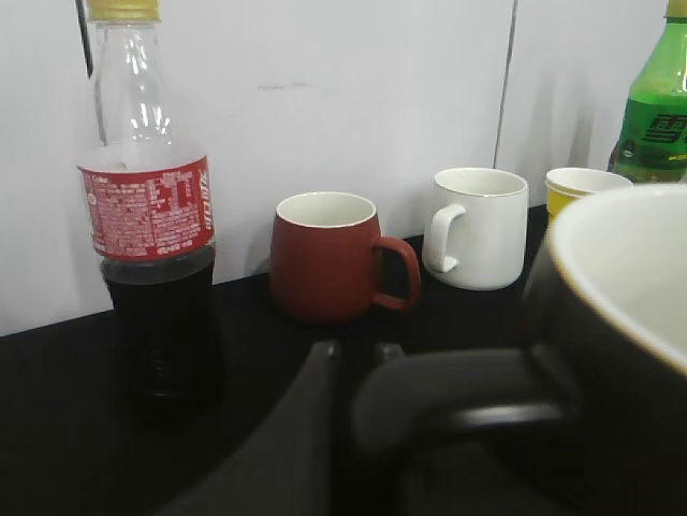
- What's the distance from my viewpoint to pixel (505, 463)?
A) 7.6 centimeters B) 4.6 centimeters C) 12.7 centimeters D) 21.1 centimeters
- A
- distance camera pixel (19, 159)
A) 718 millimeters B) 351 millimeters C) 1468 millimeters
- B
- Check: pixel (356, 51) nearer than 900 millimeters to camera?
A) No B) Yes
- B
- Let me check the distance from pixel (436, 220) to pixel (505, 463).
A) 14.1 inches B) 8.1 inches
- A
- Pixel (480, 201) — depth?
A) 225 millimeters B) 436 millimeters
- B
